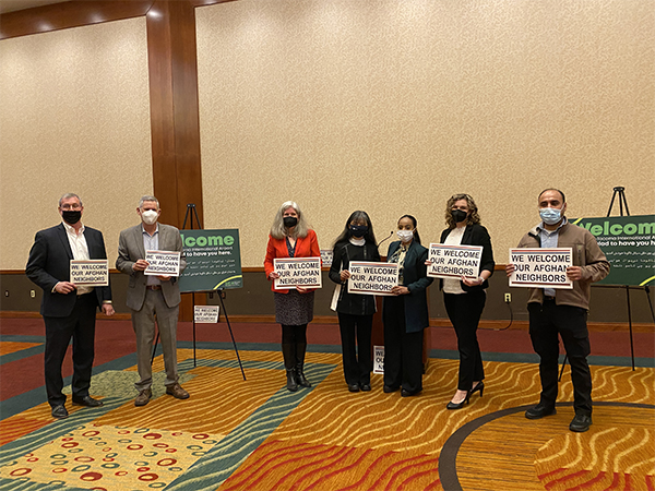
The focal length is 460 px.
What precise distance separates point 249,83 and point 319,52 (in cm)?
120

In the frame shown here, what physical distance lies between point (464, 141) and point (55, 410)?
5649 millimetres

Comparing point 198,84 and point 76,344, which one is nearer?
point 76,344

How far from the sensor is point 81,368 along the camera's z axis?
377cm

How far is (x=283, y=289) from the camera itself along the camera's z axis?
3871 millimetres

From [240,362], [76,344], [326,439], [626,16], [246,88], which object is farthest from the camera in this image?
[246,88]

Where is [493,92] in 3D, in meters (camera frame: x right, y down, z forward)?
(2.28, -2.10, 6.29)

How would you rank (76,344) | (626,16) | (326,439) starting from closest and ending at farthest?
(326,439)
(76,344)
(626,16)

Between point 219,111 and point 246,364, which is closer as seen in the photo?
point 246,364

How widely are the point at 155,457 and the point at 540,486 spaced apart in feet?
7.17

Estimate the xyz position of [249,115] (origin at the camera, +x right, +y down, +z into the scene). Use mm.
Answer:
(-1238, -2069, 7281)

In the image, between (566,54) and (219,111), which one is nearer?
(566,54)

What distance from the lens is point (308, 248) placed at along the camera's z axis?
4.01m

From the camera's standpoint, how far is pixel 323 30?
6.92m

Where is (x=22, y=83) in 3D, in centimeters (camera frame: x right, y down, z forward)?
(-555, -295, 835)

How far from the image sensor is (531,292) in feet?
10.5

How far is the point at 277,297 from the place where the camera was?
397 cm

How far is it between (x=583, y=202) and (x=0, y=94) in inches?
391

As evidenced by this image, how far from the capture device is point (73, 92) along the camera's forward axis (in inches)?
318

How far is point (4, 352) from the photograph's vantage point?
5.88 m

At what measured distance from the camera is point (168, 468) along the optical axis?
2.65 m

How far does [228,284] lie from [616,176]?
16.4 feet

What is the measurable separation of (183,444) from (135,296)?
4.28ft
